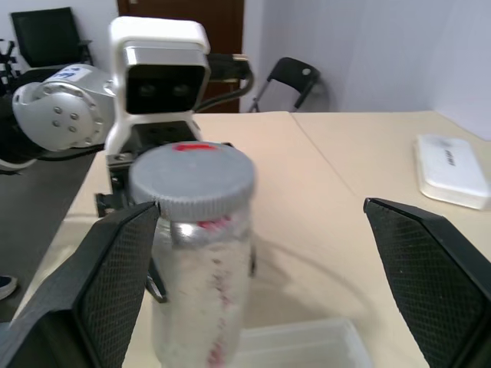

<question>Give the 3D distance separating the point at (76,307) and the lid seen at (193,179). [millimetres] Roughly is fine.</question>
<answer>68</answer>
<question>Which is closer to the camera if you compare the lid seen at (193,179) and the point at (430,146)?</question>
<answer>lid seen at (193,179)</answer>
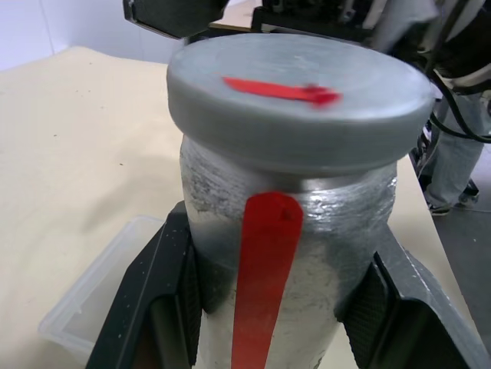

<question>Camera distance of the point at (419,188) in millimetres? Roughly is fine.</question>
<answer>348</answer>
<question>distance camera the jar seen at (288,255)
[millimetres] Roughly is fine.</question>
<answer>56</answer>
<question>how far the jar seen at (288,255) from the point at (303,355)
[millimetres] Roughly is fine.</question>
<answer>37</answer>
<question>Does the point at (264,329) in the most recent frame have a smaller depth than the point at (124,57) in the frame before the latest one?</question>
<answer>yes</answer>
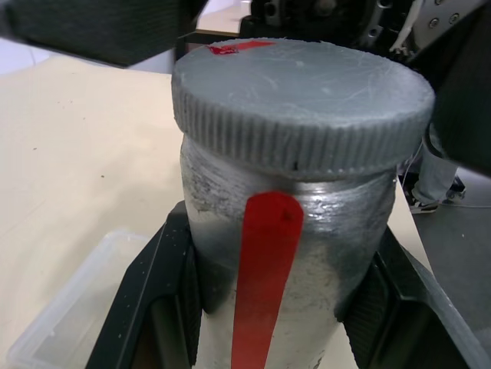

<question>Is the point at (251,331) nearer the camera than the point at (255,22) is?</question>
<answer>yes</answer>
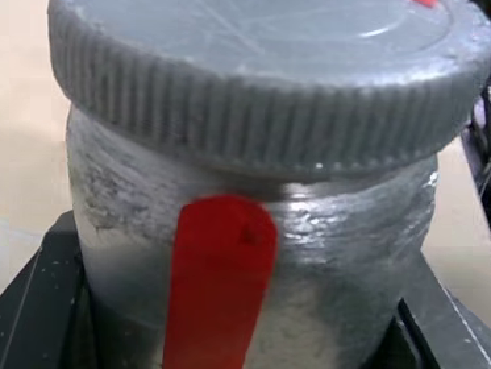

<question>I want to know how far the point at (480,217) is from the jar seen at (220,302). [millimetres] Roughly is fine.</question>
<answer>346</answer>
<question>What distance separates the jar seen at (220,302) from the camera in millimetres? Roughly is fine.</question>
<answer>56</answer>
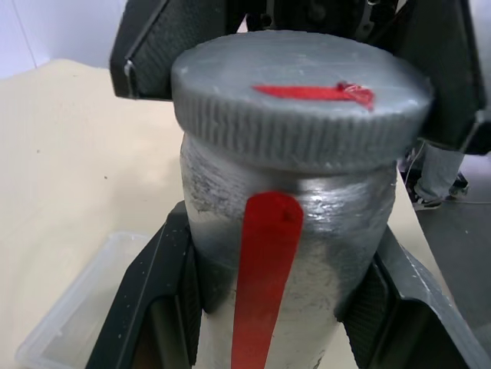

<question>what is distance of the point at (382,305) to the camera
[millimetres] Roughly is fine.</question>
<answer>60</answer>
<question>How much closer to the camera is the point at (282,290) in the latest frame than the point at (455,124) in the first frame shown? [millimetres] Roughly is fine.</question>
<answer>645</answer>
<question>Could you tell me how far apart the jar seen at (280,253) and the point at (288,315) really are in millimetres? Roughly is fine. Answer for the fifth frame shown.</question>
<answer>18</answer>
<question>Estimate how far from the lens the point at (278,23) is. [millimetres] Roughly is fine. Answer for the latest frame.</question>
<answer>106</answer>
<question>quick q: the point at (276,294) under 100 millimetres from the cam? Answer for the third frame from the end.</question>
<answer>yes</answer>
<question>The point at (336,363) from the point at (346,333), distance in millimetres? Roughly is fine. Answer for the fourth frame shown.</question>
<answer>5</answer>
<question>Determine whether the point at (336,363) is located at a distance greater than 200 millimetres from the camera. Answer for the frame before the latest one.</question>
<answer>no</answer>
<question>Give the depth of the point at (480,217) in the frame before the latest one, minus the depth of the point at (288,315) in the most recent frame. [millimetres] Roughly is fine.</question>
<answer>300</answer>
